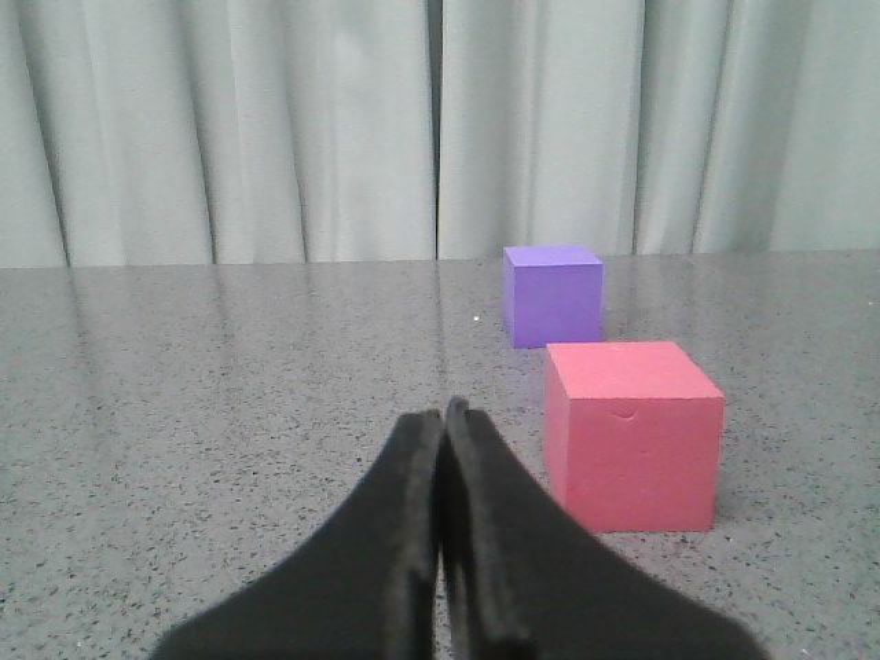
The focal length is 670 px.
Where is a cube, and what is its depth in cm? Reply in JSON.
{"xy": [634, 413], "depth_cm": 26.0}
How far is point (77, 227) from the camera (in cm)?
72.6
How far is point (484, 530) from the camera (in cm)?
7.8
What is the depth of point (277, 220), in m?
0.723
